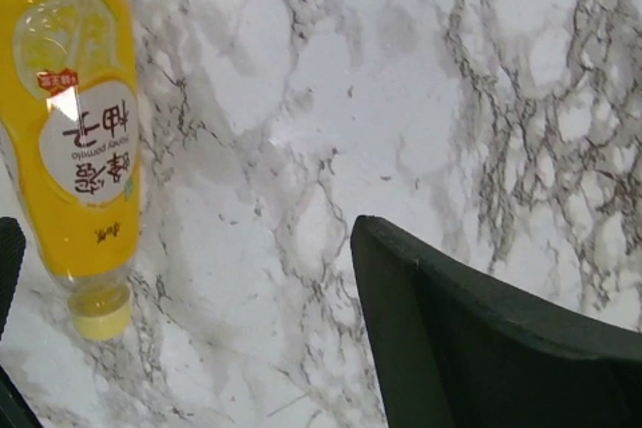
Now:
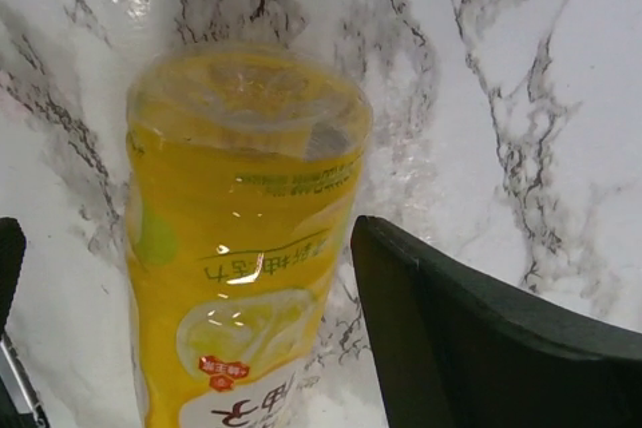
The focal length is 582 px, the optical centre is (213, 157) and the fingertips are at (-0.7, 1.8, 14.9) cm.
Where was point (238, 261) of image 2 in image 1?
out of view
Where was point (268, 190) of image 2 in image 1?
out of view
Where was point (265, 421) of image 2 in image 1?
[114, 149]
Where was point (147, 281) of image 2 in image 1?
out of view
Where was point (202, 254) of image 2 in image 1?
out of view
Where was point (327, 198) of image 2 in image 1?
out of view
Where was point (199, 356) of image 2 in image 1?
[36, 73]
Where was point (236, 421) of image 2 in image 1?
[85, 140]
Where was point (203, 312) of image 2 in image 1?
[24, 22]
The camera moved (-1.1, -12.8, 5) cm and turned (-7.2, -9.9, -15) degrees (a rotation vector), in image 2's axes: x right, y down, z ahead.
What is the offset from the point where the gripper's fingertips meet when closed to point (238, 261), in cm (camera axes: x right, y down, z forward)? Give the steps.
Same point in image 1: out of view, so can't triangulate
Estimated depth ≈ 14.8 cm
Right of the camera = (x − centre x) × depth / focal length = (238 − 213) × 14.8 / 582 = 0.6 cm
Down from the camera = (y − centre y) × depth / focal length = (261 − 157) × 14.8 / 582 = 2.6 cm
Offset = (right, down, depth) − fingertips = (0.6, 2.6, 14.8) − (-0.7, 1.8, 14.9) = (1.3, 0.8, -0.1) cm
If I closed now, would that point be between the fingertips? yes
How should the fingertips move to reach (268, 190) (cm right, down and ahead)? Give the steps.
Same point in image 1: out of view, so can't triangulate
Estimated depth ≈ 13.7 cm
Right of the camera = (x − centre x) × depth / focal length = (268 − 213) × 13.7 / 582 = 1.3 cm
Down from the camera = (y − centre y) × depth / focal length = (190 − 157) × 13.7 / 582 = 0.8 cm
Offset = (right, down, depth) − fingertips = (1.3, 0.8, 13.7) − (-0.7, 1.8, 14.9) = (2.0, -1.0, -1.2) cm
If I closed now, would that point be between the fingertips? maybe
